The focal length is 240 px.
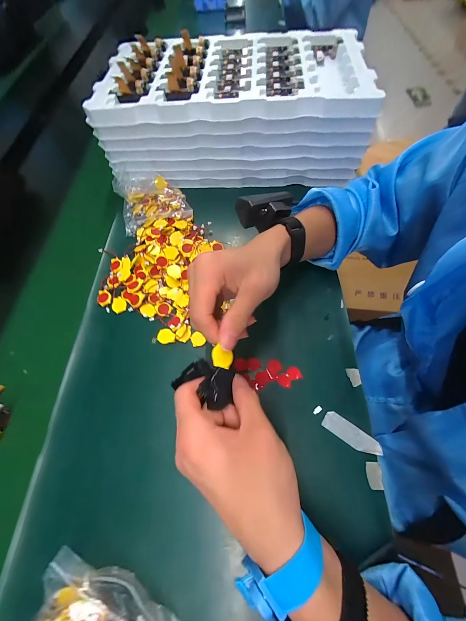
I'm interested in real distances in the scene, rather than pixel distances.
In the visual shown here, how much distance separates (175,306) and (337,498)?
0.276m

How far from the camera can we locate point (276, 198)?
0.945 ft

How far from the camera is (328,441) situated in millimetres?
255

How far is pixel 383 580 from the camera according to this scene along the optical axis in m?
0.188

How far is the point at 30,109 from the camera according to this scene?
1.813 feet

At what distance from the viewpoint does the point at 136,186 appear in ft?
1.368

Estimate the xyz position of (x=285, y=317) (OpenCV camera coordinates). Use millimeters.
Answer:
(72, 9, 331)

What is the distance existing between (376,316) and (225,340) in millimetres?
811

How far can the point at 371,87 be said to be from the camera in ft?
1.114

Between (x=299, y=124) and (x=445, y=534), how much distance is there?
593mm

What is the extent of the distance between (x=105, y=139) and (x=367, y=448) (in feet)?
1.827

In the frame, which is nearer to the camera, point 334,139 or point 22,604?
point 22,604

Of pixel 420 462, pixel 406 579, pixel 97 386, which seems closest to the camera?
pixel 406 579

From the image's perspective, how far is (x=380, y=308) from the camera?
84.2 cm

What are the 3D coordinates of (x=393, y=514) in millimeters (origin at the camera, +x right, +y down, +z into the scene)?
(246, 313, 366)

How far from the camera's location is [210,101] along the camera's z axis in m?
0.338

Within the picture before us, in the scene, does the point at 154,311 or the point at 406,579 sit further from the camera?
the point at 154,311

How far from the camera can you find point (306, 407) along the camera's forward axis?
0.895ft

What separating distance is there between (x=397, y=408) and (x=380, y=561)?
0.203 m

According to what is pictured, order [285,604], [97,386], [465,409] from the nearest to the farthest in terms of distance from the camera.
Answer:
1. [285,604]
2. [465,409]
3. [97,386]

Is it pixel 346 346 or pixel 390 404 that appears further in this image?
pixel 390 404

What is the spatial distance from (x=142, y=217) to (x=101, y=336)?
0.204 meters

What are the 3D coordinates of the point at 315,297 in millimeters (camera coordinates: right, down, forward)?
(115, -19, 336)
